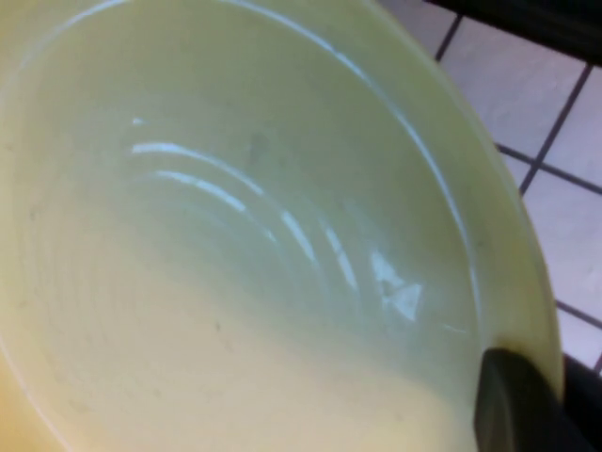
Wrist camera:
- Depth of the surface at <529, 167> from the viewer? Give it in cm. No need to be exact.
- around 22 cm
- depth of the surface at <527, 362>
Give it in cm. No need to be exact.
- around 11 cm
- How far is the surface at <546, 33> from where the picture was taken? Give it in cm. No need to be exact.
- around 21 cm
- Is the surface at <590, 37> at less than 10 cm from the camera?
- no
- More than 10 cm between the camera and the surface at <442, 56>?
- yes
